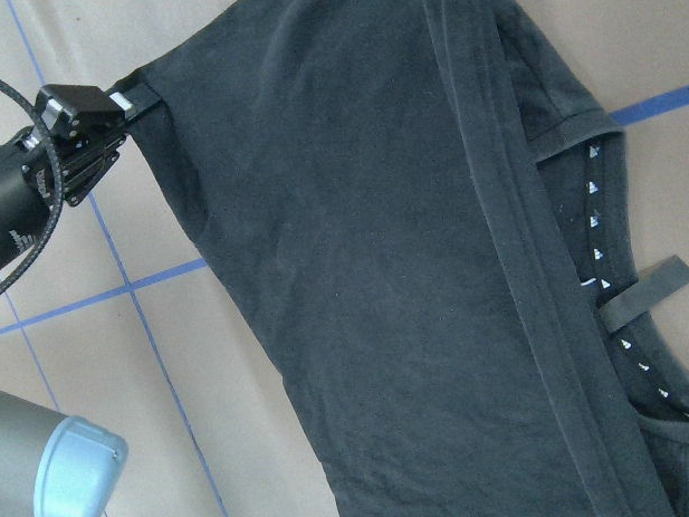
Am I right that the point at [392, 300] is closer to the camera than the point at [593, 66], or not?
A) Yes
B) No
B) No
Distance to the point at [123, 425] exceeds distance to the point at [57, 82] by how much?
A) 6.9 in
B) 1.6 in
C) 0.8 in
D) 3.3 in
A) 6.9 in
Can you tell how far the point at [638, 363] is from the camera?
A) 58.3 in
B) 126.8 in
C) 26.8 in
D) 12.3 in
D) 12.3 in
Determine the distance from the point at [392, 300] to the point at [114, 132].
A) 39.9 in
B) 9.5 in
C) 24.7 in
D) 15.3 in
B) 9.5 in
Measure the straight-line distance from the point at [593, 66] to the point at [638, 363].
A) 7.0 in
B) 10.2 in
A) 7.0 in
